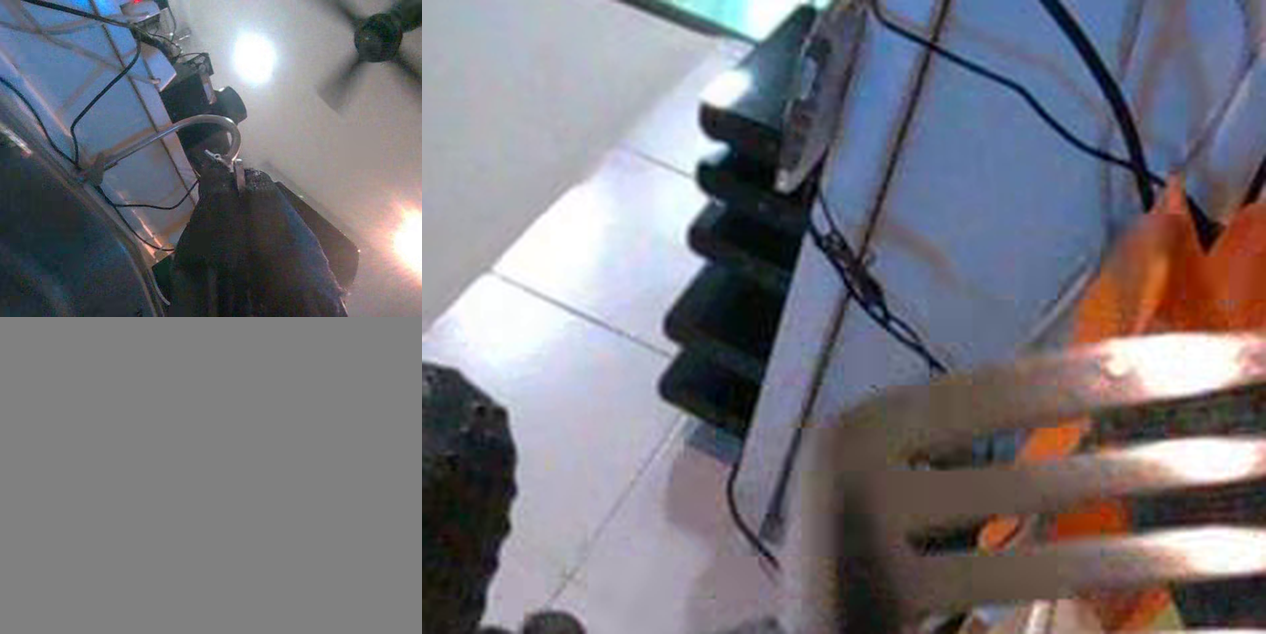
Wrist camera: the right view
(1) From where this photo was taken, how far away is the spot at <1261, 60>?
Solution: 53.7 cm
(2) What's the depth of the spot at <792, 362> in this frame?
Solution: 81.3 cm
(3) Give me the depth of the spot at <455, 504>.
Solution: 8.1 cm
(4) How far is the spot at <455, 504> from the spot at <925, 330>?
Solution: 66.7 cm
(5) Report the depth value at the spot at <925, 330>.
Solution: 74.2 cm
(6) Work out how far the spot at <792, 362> is from the spot at <732, 255>.
Solution: 9.8 cm
(7) How far is the spot at <655, 346> from where the picture was taken?
Solution: 103.9 cm
